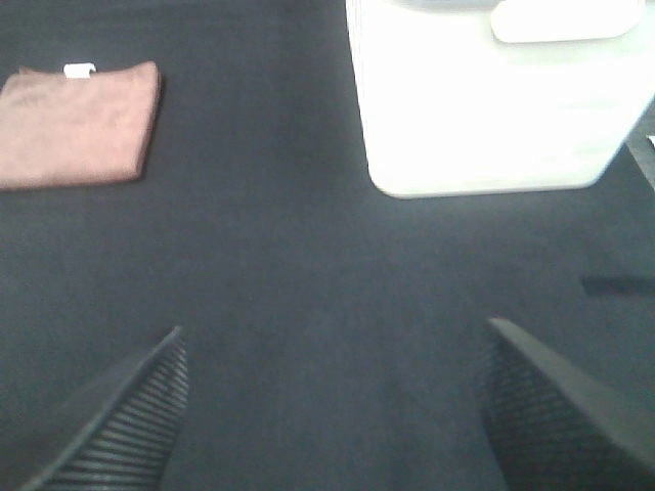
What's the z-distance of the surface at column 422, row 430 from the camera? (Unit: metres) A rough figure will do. It's about 0.33m away.
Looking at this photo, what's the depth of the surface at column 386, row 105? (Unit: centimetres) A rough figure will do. 36cm or so.
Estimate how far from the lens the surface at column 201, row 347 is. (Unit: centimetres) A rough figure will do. 37cm.
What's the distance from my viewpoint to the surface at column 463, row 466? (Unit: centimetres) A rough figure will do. The depth is 32cm.
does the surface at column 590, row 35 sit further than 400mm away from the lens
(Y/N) N
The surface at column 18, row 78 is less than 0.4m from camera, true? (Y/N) N
